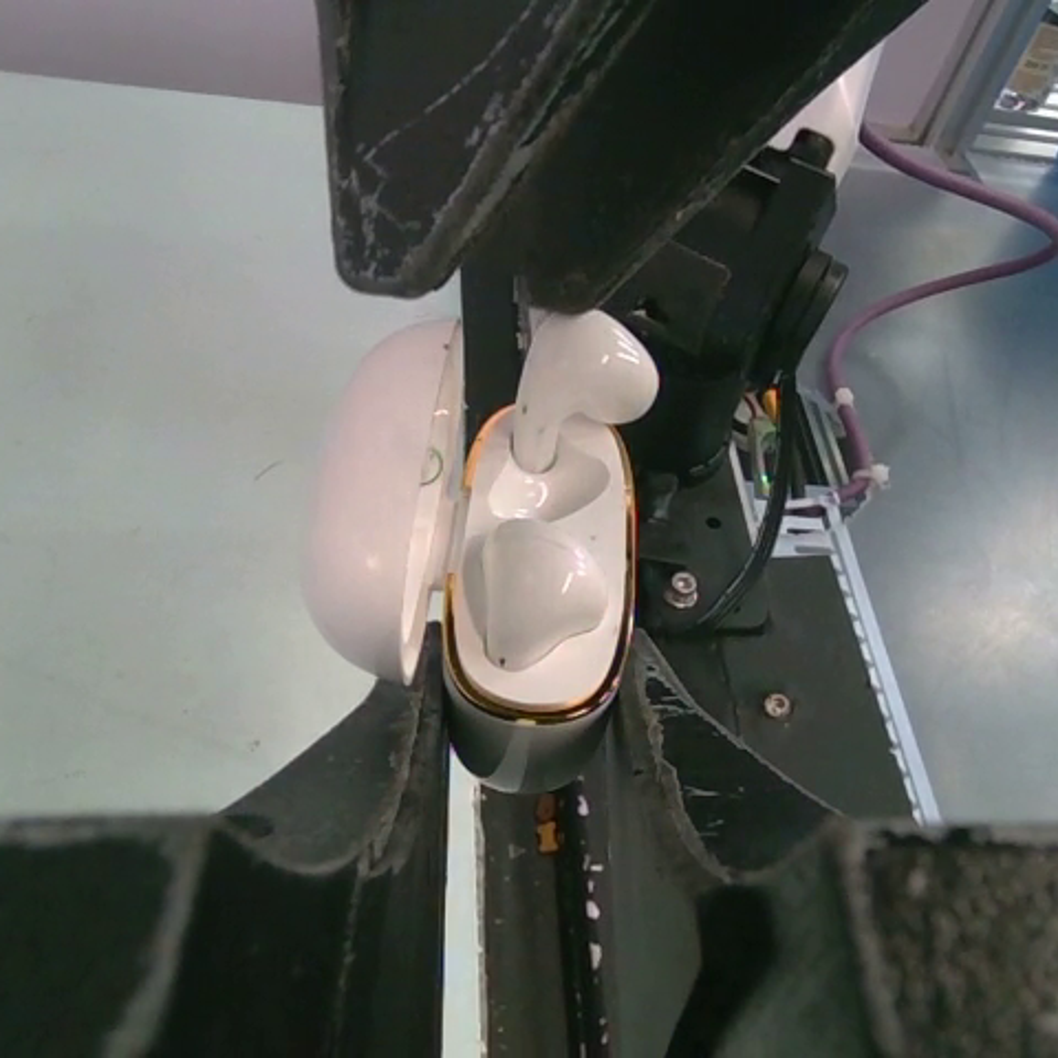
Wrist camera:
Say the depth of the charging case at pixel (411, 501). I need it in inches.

Looks like 4.1 in.

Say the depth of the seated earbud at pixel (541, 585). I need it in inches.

Looks like 4.3 in.

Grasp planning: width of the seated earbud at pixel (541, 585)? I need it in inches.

Probably around 0.6 in.

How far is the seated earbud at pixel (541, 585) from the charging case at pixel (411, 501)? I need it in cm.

1.8 cm

